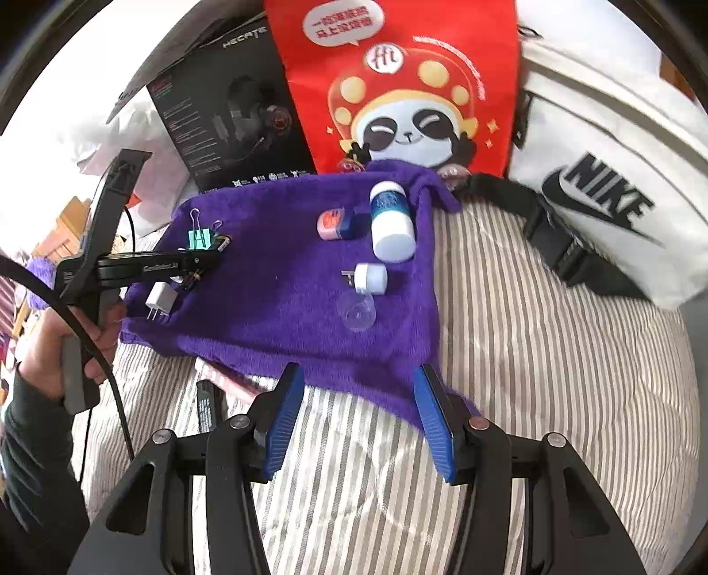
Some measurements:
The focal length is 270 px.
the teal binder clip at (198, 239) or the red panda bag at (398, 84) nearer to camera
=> the red panda bag
